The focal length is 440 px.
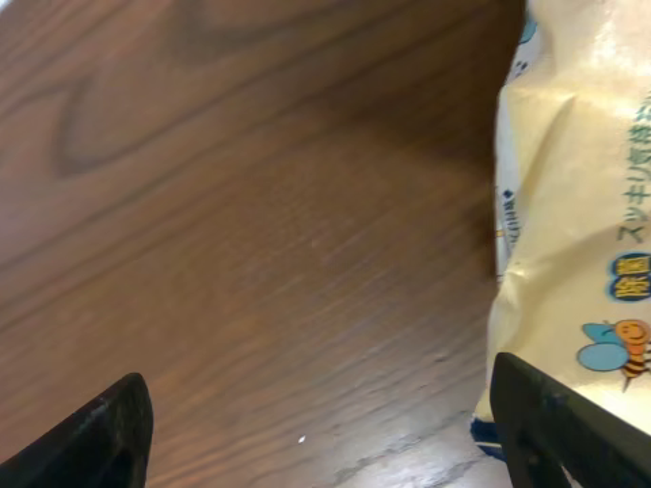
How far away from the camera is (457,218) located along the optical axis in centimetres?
17.5

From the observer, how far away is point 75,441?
63 millimetres

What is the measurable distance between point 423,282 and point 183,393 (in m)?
0.131

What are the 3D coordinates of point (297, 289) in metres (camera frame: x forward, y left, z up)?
(0.196, 0.013, -0.020)

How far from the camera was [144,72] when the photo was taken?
0.691 ft

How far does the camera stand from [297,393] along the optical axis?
199 mm

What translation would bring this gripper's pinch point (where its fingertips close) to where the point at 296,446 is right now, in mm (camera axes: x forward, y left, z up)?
(106, 9, -59)

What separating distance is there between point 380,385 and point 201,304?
91 mm

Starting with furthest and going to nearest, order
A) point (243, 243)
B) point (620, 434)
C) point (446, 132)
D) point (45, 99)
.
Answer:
point (45, 99) > point (243, 243) > point (446, 132) > point (620, 434)

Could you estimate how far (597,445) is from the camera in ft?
0.207

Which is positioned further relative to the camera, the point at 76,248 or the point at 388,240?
the point at 76,248

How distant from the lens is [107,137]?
21.9cm

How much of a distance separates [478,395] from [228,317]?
0.372 feet

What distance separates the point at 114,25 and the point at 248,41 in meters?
0.076

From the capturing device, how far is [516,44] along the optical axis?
6.49 inches

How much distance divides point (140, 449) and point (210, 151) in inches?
5.76

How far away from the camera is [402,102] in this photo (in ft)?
0.584

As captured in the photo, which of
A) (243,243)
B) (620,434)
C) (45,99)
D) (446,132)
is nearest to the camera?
(620,434)

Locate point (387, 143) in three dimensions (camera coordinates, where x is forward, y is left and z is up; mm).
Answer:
(181, -25, 41)

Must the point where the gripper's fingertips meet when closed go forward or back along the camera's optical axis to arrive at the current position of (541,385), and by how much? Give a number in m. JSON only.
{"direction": "back", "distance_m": 0.017}

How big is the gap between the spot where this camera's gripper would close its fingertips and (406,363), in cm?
9.8

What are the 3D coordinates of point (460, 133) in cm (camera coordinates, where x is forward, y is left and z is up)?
(17.2, -5.2, 4.3)

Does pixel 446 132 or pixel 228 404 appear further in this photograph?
pixel 228 404

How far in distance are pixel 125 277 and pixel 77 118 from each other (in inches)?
3.43

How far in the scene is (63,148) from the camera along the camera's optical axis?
0.228 metres

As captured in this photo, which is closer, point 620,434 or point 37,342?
point 620,434

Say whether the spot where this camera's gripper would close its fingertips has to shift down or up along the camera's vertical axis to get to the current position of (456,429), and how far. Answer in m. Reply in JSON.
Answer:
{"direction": "down", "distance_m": 0.041}
